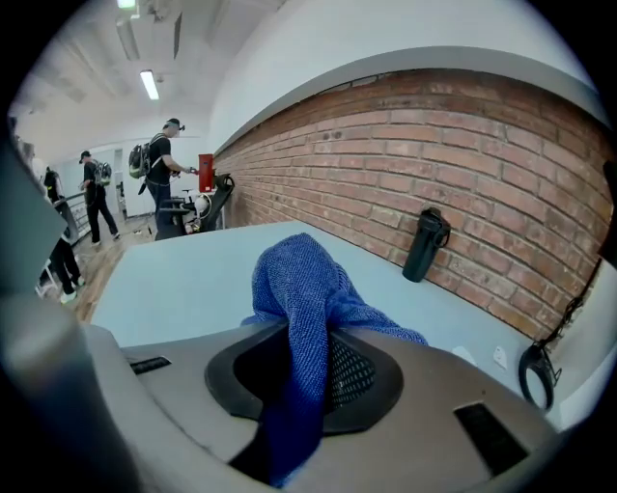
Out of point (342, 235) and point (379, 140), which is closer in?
point (379, 140)

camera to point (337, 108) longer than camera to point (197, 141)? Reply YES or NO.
NO

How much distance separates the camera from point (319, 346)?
roughly 8.3 cm

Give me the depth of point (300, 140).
roughly 69.7 cm

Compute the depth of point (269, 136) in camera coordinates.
roughly 92.7 cm

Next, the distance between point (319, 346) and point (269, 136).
roughly 126.6 cm

